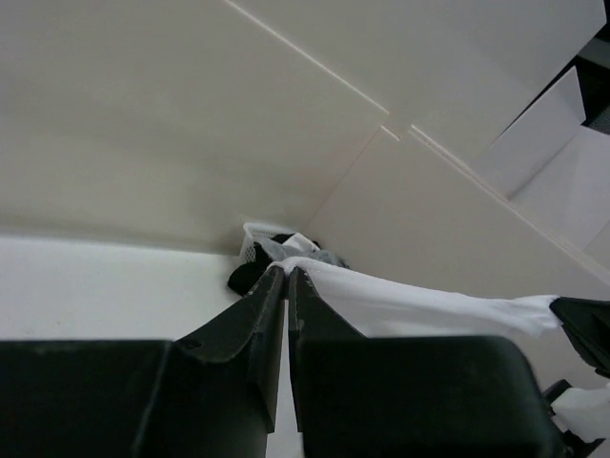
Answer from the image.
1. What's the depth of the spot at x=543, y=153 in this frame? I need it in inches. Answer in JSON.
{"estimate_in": 64.1}
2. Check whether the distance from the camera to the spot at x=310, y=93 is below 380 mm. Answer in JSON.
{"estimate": false}
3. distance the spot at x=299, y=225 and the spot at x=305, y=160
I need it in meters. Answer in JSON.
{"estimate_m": 0.256}
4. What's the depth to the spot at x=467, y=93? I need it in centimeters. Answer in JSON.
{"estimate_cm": 110.5}
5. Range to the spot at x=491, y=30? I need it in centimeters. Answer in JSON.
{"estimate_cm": 97.3}
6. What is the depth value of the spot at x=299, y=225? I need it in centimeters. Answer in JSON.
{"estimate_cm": 116.6}
